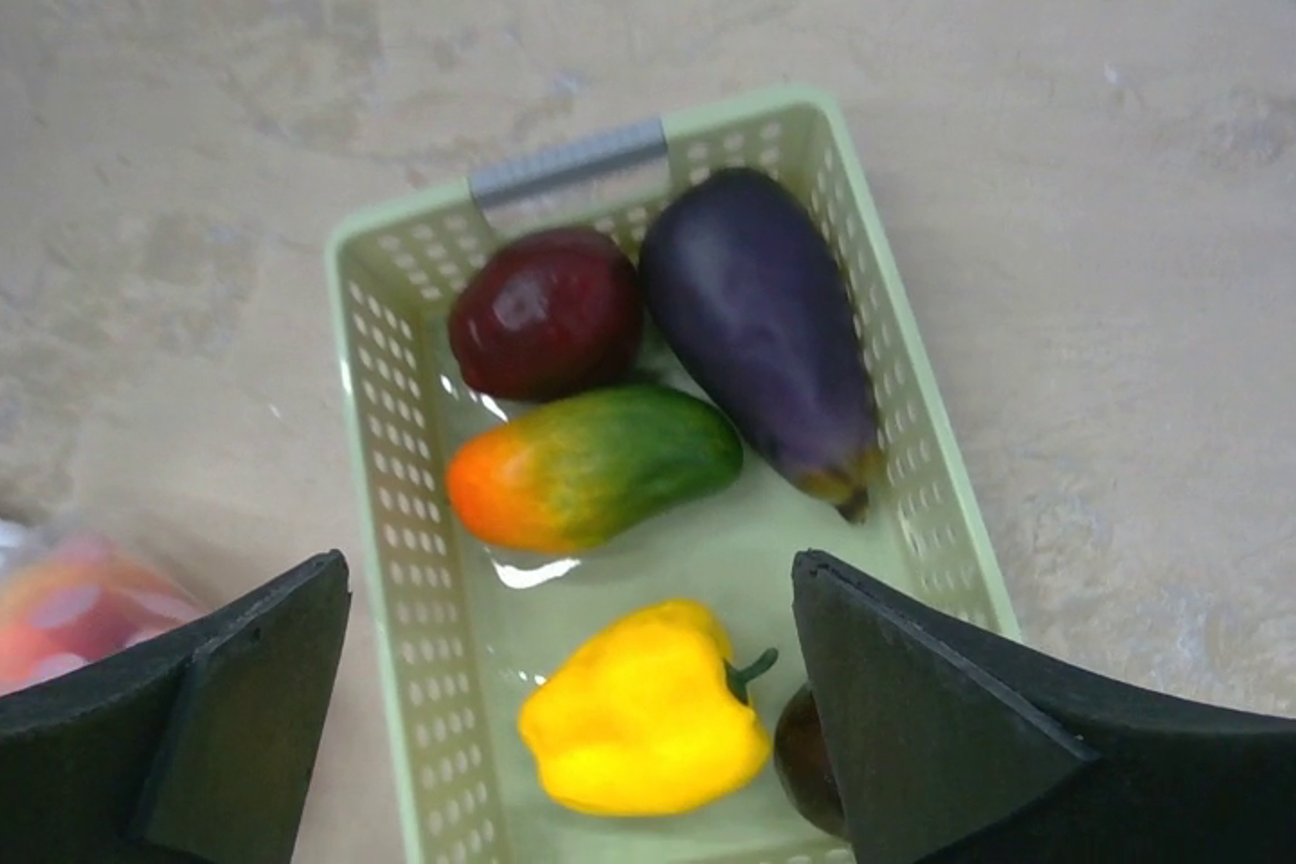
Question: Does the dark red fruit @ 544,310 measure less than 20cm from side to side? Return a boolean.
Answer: true

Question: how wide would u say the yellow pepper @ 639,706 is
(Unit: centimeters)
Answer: 6.7cm

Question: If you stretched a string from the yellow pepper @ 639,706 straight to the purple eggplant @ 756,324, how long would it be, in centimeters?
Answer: 14.5cm

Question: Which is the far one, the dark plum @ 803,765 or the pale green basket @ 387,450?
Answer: the pale green basket

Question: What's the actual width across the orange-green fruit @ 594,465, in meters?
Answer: 0.058m

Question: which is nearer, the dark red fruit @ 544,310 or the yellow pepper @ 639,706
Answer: the yellow pepper

